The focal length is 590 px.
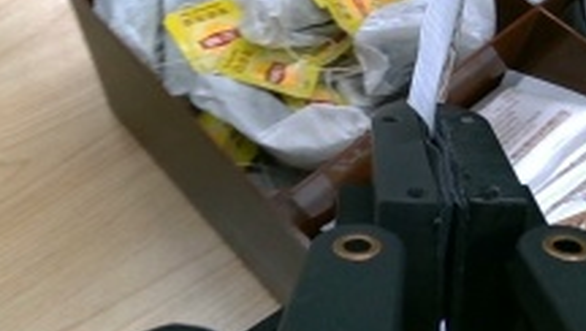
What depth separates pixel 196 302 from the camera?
19.4cm

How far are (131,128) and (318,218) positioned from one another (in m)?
0.085

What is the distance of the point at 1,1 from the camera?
256mm

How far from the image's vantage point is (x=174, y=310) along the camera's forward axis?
193 millimetres

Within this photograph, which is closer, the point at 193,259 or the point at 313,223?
the point at 313,223

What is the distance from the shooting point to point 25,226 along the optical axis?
0.675 ft

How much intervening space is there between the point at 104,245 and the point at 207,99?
65 millimetres

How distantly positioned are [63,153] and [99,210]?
0.090 feet

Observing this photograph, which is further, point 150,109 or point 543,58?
point 543,58

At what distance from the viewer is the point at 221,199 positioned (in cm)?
17.5

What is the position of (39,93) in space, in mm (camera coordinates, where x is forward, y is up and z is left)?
(233, 28, 94)

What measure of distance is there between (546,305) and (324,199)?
0.108 metres

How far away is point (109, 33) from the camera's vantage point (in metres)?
0.170

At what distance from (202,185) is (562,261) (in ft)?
0.433

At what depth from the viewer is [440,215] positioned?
78mm

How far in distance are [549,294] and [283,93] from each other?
13.1cm

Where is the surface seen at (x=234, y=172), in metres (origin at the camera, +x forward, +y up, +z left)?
(0.149, -0.001, 0.014)

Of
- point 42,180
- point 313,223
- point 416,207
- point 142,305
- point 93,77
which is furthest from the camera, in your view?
point 93,77

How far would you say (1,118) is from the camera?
227 mm

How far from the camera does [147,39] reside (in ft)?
0.639

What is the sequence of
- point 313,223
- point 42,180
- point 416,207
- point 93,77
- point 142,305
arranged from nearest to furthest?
point 416,207
point 313,223
point 142,305
point 42,180
point 93,77

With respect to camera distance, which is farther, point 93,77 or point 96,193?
point 93,77

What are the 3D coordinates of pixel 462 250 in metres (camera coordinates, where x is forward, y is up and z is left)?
(0.078, -0.011, -0.023)
